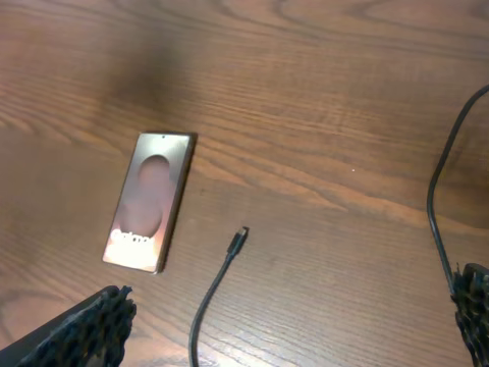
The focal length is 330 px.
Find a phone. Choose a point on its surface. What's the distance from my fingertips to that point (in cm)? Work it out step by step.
Where the fingertips would meet: pixel (279, 303), depth ≈ 9.5 cm
Phone: pixel (139, 239), depth ≈ 37.1 cm
Ahead = object depth − fingertip depth = 37.1 − 9.5 = 27.6 cm
Right of the fingertips ≈ -15.8 cm
Down from the fingertips ≈ 2.9 cm
Straight-line distance = √(ahead² + right² + down²) = √(27.6² + (-15.8)² + 2.9²) = 31.9 cm
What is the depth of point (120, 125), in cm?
43.3
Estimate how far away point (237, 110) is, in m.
0.396
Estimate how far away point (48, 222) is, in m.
0.415
